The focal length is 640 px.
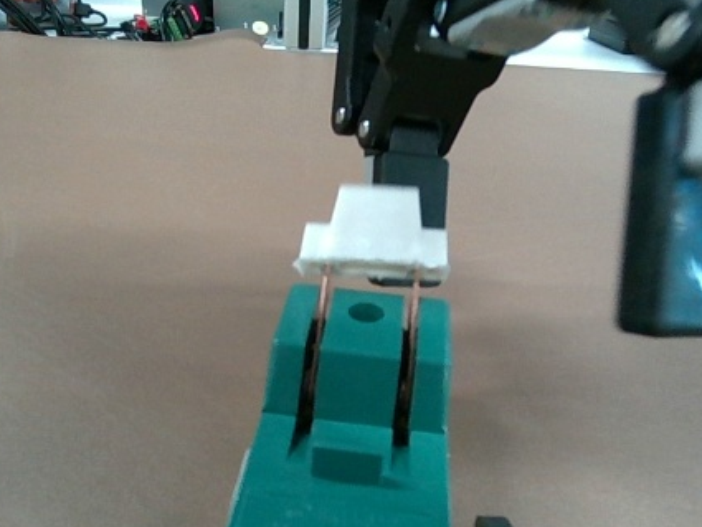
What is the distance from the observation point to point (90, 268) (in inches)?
10.30

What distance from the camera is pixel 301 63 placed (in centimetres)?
60.9

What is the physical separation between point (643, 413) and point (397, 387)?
103mm

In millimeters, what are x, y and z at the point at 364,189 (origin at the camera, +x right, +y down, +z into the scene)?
(4, -22, 195)

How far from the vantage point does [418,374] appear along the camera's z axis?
0.143 meters

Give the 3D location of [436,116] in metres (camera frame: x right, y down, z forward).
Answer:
(0.027, -0.046, 0.207)

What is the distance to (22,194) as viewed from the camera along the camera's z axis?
32.1 centimetres

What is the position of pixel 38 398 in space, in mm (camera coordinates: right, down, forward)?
(-96, 42, 190)

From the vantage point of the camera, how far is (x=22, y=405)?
0.615ft

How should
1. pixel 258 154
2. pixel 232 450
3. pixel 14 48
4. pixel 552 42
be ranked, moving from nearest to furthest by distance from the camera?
1. pixel 232 450
2. pixel 258 154
3. pixel 14 48
4. pixel 552 42

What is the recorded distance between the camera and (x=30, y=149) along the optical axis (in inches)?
14.79

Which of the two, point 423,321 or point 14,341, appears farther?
point 14,341

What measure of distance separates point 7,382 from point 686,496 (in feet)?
0.674

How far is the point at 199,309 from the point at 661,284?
166 mm

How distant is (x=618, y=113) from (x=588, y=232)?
0.801 feet

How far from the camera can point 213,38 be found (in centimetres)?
68.2

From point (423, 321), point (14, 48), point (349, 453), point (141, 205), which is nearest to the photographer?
point (349, 453)

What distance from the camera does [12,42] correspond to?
24.82 inches

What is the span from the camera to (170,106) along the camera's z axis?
0.466 m

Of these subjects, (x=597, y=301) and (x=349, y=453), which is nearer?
(x=349, y=453)

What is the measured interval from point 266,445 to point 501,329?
130mm

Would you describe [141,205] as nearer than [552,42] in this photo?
Yes
